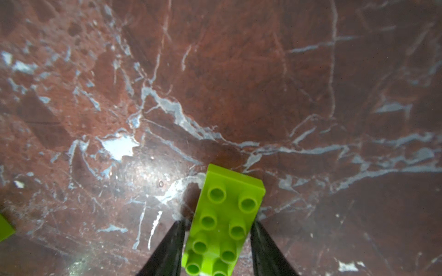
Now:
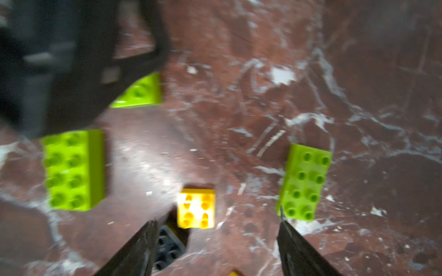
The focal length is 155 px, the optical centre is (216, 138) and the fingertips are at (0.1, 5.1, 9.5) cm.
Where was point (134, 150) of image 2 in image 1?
out of view
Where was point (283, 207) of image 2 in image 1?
out of view
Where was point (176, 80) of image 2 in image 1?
[12, 201]
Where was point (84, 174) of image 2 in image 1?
out of view
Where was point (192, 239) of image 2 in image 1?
out of view
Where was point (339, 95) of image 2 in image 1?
[212, 138]
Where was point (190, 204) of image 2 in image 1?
out of view
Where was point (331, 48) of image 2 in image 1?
[164, 76]
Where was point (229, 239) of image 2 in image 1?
out of view
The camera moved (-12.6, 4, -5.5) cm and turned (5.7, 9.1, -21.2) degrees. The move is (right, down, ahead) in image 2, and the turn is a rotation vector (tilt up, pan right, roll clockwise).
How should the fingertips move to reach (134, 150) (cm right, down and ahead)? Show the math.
Match in image 1: out of view, so can't triangulate
Depth ≈ 14.4 cm
Right of the camera = (x − centre x) × depth ÷ focal length = (134 − 216) × 14.4 ÷ 155 = -7.6 cm
Down from the camera = (y − centre y) × depth ÷ focal length = (150 − 138) × 14.4 ÷ 155 = 1.1 cm
Offset = (right, down, depth) − fingertips = (-7.6, 1.1, 14.4) − (0.1, 5.1, 9.5) = (-7.7, -4.0, 4.9) cm
Between the fingers? no
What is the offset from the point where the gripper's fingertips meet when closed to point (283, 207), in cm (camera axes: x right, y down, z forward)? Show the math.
Match in image 1: out of view, so can't triangulate
Depth ≈ 14.3 cm
Right of the camera ≈ 6.2 cm
Down from the camera ≈ 6.0 cm
Offset = (right, down, depth) − fingertips = (6.2, 6.0, 14.3) − (0.1, 5.1, 9.5) = (6.1, 0.9, 4.8) cm
Between the fingers? no
